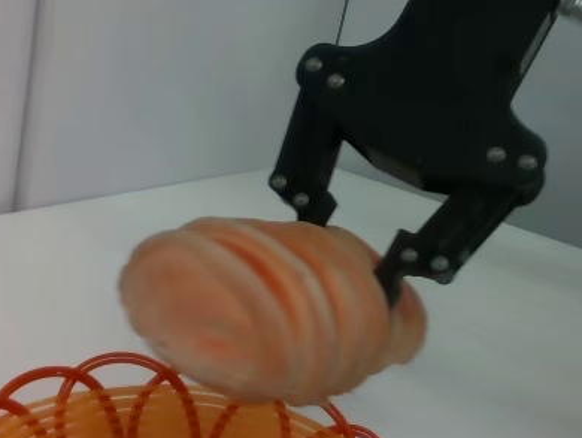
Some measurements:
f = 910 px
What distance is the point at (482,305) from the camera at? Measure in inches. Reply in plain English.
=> It's about 25.4 inches away.
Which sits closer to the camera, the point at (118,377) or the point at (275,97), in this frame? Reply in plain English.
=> Pretty sure it's the point at (118,377).
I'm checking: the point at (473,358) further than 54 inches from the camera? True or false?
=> false
